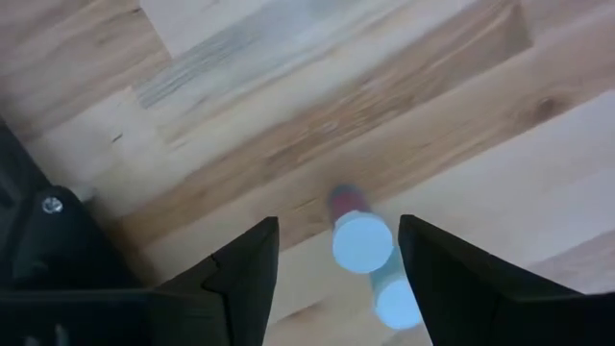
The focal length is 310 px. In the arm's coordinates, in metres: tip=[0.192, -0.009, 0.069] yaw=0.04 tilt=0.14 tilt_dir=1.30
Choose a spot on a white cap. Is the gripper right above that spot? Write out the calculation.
White cap: at (361, 234)
Where the gripper would land: (321, 178)
Gap right in the image ≈ 0.013 m
Gap up in the image ≈ -0.011 m
Image right, in the arm's axes = (cos(yaw), sin(yaw)) = (cos(0.04), sin(0.04)) = (0.999, 0.040)
Image up, in the arm's axes = (-sin(yaw), cos(yaw)) = (-0.040, 0.999)
Move = gap right × image right + gap up × image up = 0.013 × (0.999, 0.040) + (-0.011) × (-0.040, 0.999) = (0.013, -0.010) m
Goal = tip + move = (0.192, -0.009) + (0.013, -0.010) = (0.205, -0.019) m
Distance to move = √(0.013² + (-0.010)²) = 0.016 m
Lined up (within 0.02 m)? 0.016 < 0.02, so yes
